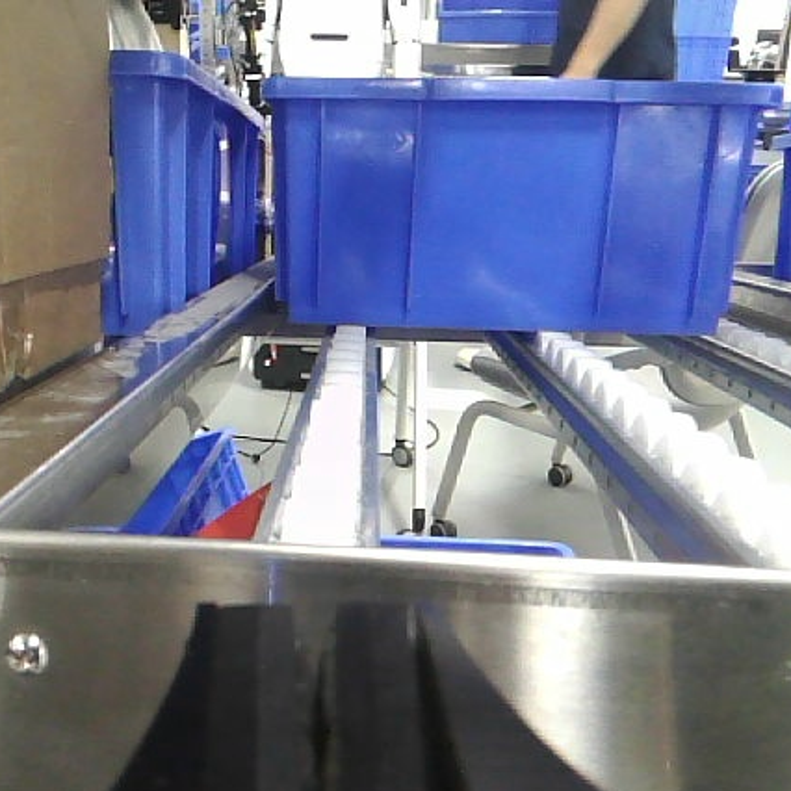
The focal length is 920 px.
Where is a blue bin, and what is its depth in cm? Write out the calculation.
Position in the image: (448, 203)
Edge pixels: (278, 201), (740, 207)
Span in pixels = √((740 − 278)² + (207 − 201)²) = 462 px
True span ≈ 33.9 cm
Depth = focal length × true span ÷ span in pixels = 920 × 33.9 ÷ 462 = 67.5 cm
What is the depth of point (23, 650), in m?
0.22
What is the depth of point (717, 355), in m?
0.68
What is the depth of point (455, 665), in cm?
10.1
